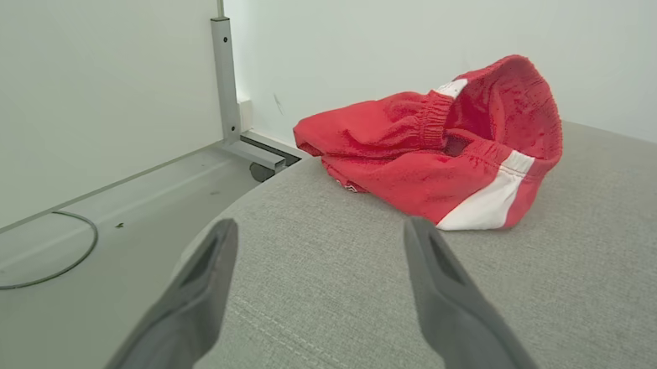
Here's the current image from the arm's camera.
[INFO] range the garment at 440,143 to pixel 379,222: 3.2 inches
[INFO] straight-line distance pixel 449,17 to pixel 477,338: 30.5 inches
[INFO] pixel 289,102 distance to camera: 40.4 inches
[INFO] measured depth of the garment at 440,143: 13.3 inches
